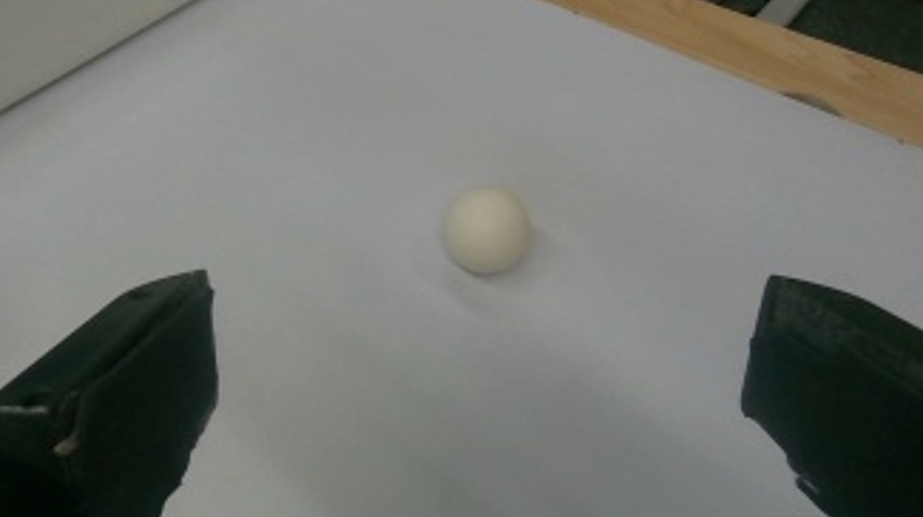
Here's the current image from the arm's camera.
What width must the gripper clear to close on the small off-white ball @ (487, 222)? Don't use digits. four centimetres
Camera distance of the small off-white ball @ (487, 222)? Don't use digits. twenty-six centimetres
